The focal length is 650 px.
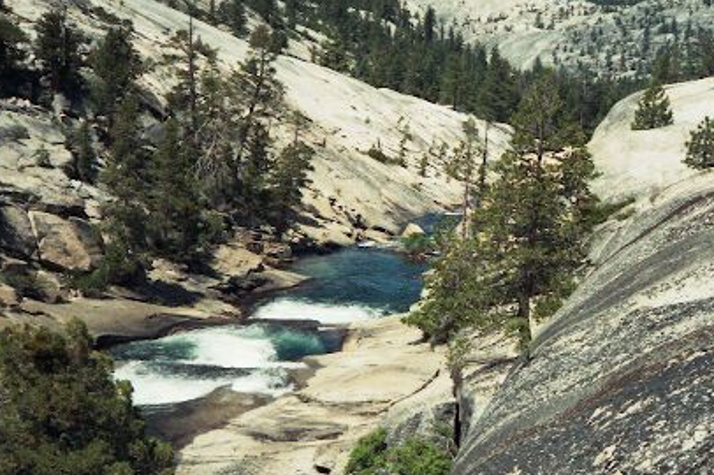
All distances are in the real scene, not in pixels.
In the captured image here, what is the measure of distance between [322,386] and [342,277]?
91.8ft

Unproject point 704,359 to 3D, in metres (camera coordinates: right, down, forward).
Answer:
(5.84, 2.06, 10.33)

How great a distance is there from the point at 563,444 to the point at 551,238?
1488 centimetres

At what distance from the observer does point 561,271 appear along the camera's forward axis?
24831 mm

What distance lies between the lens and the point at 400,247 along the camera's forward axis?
7769 cm

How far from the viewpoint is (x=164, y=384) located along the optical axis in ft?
131

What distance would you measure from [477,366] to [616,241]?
8.18 metres

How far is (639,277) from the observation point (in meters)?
17.8

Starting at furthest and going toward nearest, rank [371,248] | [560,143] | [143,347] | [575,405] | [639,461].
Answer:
[371,248]
[143,347]
[560,143]
[575,405]
[639,461]

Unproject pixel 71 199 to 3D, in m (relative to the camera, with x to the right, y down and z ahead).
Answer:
(-23.39, -3.11, 56.53)

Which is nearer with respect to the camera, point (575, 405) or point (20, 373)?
point (575, 405)

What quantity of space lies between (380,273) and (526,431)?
54039mm

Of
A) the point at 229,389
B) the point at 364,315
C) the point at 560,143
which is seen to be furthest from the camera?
the point at 364,315

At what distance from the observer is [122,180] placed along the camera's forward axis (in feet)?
181

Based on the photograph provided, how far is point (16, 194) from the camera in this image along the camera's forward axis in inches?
2123

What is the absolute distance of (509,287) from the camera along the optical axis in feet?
85.2

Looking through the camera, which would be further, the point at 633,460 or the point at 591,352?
the point at 591,352

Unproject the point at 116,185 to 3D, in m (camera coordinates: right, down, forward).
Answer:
(-19.39, -4.22, 55.43)

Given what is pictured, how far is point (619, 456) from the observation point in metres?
9.51

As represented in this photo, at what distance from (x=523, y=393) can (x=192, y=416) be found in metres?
24.1

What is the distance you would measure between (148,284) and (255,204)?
19834mm

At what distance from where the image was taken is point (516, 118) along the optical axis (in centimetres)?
2676

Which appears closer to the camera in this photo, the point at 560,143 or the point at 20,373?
the point at 20,373
